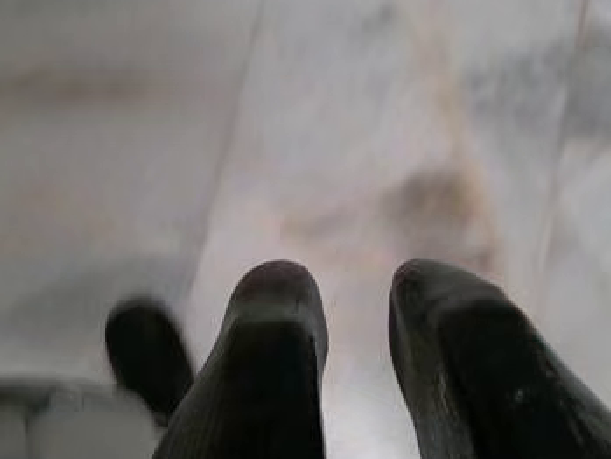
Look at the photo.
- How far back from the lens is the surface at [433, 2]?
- 68.7 centimetres.
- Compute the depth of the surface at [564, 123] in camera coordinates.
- 68.8 centimetres.
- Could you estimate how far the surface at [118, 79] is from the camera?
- 66.5 centimetres.
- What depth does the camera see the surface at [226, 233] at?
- 66.1 centimetres.
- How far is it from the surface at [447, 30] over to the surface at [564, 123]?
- 14.3 centimetres.
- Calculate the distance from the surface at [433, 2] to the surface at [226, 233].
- 29.7 centimetres.
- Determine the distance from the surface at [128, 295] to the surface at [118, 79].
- 20.2 centimetres.
